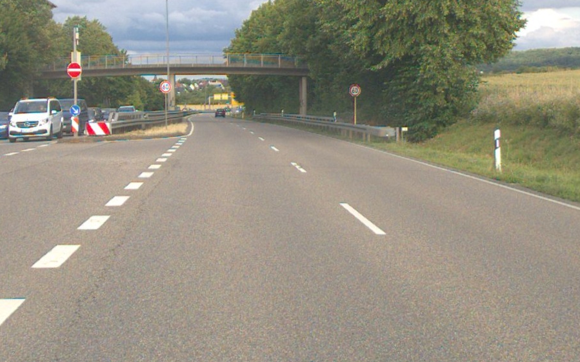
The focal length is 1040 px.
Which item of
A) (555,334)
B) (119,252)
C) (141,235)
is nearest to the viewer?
(555,334)

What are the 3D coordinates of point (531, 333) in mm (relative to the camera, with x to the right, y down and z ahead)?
(1652, 987, 7292)

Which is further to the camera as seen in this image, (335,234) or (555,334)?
(335,234)

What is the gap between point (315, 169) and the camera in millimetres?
25663

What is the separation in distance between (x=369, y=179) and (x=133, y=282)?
1342cm

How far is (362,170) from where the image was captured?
25.4 m

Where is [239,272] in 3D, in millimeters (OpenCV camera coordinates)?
(-469, 798, 9607)

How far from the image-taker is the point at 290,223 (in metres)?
13.8

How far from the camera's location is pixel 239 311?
7789 mm

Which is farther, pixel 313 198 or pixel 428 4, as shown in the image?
pixel 428 4

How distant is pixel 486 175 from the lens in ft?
78.9

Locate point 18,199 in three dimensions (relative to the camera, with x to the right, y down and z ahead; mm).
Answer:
(-4474, 291, 17033)

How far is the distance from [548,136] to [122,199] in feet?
66.0

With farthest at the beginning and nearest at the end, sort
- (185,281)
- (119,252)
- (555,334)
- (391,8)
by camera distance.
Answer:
(391,8) → (119,252) → (185,281) → (555,334)

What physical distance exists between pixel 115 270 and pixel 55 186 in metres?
10.6

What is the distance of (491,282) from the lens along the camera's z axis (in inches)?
370

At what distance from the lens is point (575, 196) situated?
18213mm

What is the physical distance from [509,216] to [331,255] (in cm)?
508

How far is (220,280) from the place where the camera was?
29.9ft

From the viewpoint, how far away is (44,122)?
46566 mm

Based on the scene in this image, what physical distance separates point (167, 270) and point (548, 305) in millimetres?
3455

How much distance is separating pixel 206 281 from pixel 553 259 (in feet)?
12.6

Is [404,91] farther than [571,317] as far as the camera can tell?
Yes
